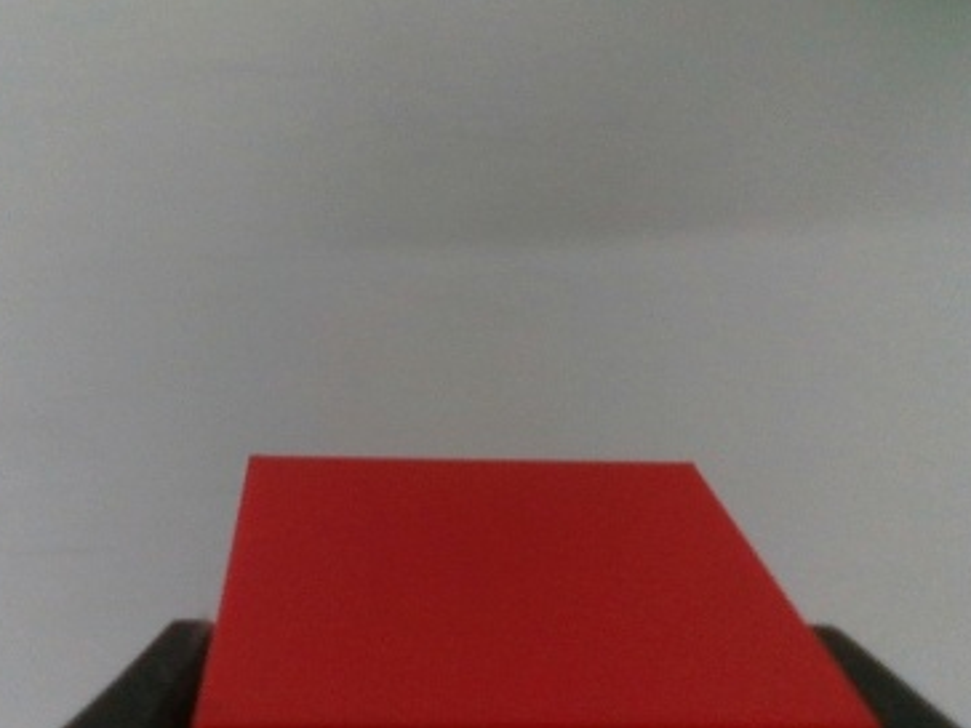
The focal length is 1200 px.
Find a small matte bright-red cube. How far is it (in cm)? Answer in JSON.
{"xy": [526, 689], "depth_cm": 9.2}
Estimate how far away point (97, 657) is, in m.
0.207
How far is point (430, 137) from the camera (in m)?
0.193
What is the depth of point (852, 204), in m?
0.200
